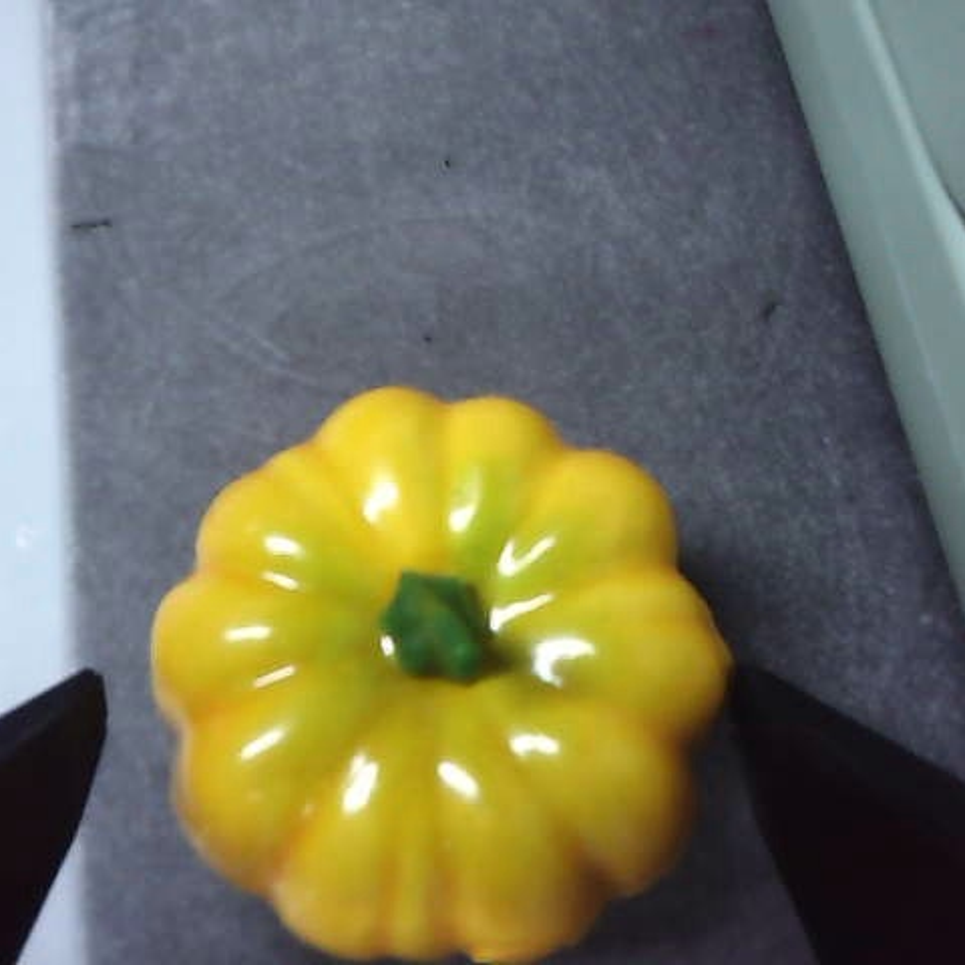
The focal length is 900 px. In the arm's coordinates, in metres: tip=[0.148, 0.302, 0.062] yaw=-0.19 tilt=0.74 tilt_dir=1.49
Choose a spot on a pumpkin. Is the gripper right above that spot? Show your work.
Pumpkin: pixel (431, 672)
Where the gripper would land: (425, 697)
Offset right in the image ~ 0.002 m
Offset up in the image ~ 0.001 m
Image right, in the arm's axes = (cos(yaw), sin(yaw)) = (cos(-0.19), sin(-0.19)) = (0.982, -0.189)
Image up, in the arm's axes = (-sin(yaw), cos(yaw)) = (0.189, 0.982)
Move = offset right * image right + offset up * image up = 0.002 * (0.982, -0.189) + 0.001 * (0.189, 0.982) = (0.002, 0.001) m
New position = tip + move = (0.148, 0.302) + (0.002, 0.001) = (0.150, 0.303) m
Distance to move = sqrt(0.002**2 + 0.001**2) = 0.002 m
Lined up (within 0.02 m)? 0.002 < 0.02, so yes
